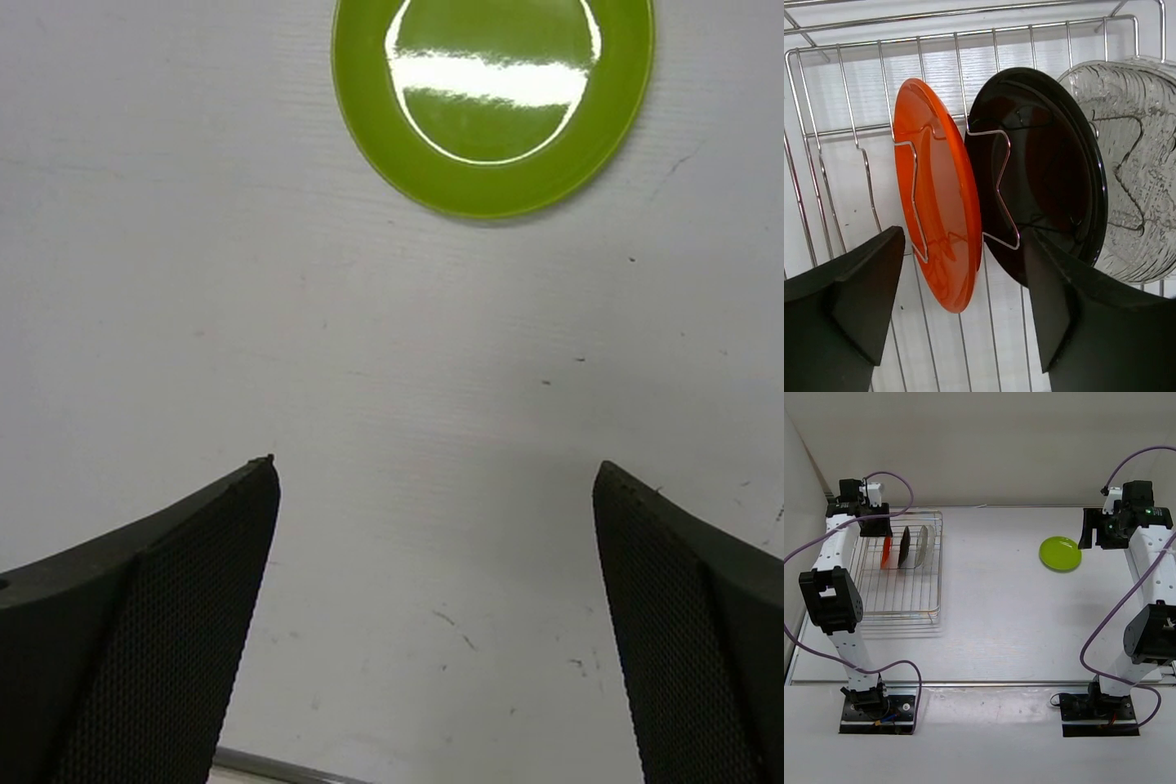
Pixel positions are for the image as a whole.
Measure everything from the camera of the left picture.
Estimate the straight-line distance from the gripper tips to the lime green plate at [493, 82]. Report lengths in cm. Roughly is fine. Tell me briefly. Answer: roughly 24cm
